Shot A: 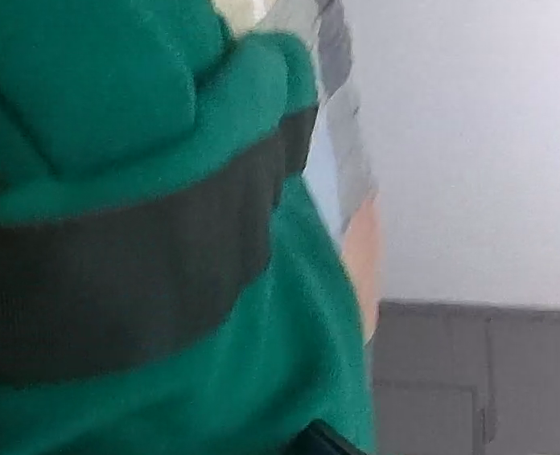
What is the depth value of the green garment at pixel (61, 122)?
0.09 meters
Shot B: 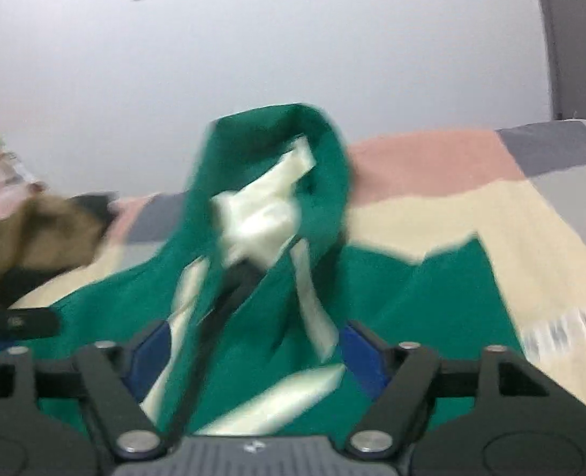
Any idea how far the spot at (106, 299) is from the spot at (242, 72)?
1.27 meters
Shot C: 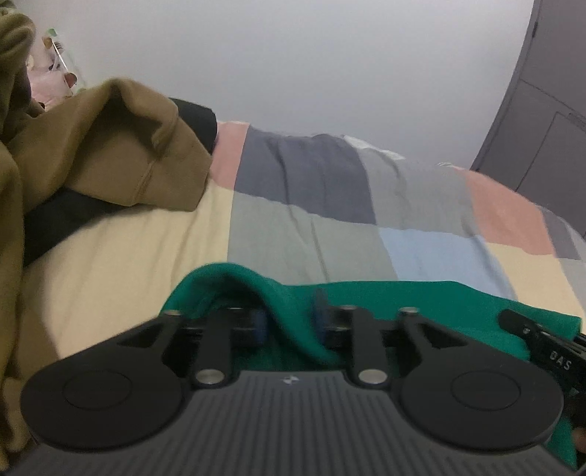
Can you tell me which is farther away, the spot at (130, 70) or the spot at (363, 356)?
the spot at (130, 70)
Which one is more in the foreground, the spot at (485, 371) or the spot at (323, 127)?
the spot at (485, 371)
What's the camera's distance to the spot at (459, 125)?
1.27 meters
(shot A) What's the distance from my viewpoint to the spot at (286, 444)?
0.13 meters
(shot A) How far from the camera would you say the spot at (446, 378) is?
1.91 meters
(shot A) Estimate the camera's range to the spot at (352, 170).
0.78 meters
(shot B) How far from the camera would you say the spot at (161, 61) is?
1.41 meters
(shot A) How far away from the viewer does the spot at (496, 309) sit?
2.16 meters
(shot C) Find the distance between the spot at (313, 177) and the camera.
0.32 meters
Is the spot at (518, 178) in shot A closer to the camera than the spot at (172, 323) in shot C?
no
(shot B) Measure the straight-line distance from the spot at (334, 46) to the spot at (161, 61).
0.68 meters
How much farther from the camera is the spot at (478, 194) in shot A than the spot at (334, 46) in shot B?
0.55 meters
